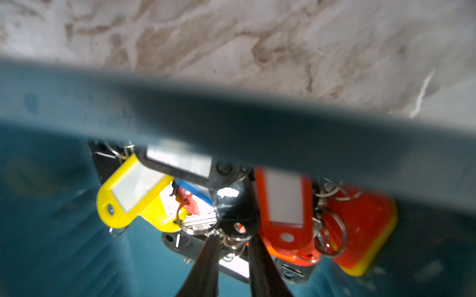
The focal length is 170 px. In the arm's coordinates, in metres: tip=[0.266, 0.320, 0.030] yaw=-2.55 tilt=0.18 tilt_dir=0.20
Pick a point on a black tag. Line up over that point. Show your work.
Black tag: pixel (238, 226)
Going straight down, the gripper lands at: (235, 242)
Error right in the picture: about 0.003 m
Error up in the picture: about 0.020 m
Picture right, in the arm's axes = (cos(yaw), sin(yaw)) = (cos(-2.55), sin(-2.55)) = (-0.830, -0.558)
Picture up, in the arm's axes = (-sin(yaw), cos(yaw)) = (0.558, -0.830)
Move = error right * picture right + error up * picture up = 0.003 * (-0.830, -0.558) + 0.020 * (0.558, -0.830) = (0.009, -0.018) m
New position = tip + move = (0.266, 0.320) + (0.009, -0.018) = (0.275, 0.302) m
Distance to move = sqrt(0.009^2 + (-0.018)^2) = 0.02012 m
Lined up to begin with (within 0.02 m)? 0.02012 >= 0.02, so no
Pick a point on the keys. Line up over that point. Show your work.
Keys: pixel (283, 213)
Going straight down, the gripper lands at: (235, 242)
Error right in the picture: about 0.021 m
Error up in the picture: about 0.032 m
Picture right, in the arm's axes = (cos(yaw), sin(yaw)) = (cos(-2.55), sin(-2.55)) = (-0.830, -0.558)
Picture up, in the arm's axes = (-sin(yaw), cos(yaw)) = (0.558, -0.830)
Move = error right * picture right + error up * picture up = 0.021 * (-0.830, -0.558) + 0.032 * (0.558, -0.830) = (0.000, -0.038) m
New position = tip + move = (0.266, 0.320) + (0.000, -0.038) = (0.266, 0.282) m
Distance to move = sqrt(0.000^2 + (-0.038)^2) = 0.038 m
Lined up to begin with (within 0.02 m)? 0.038 >= 0.02, so no
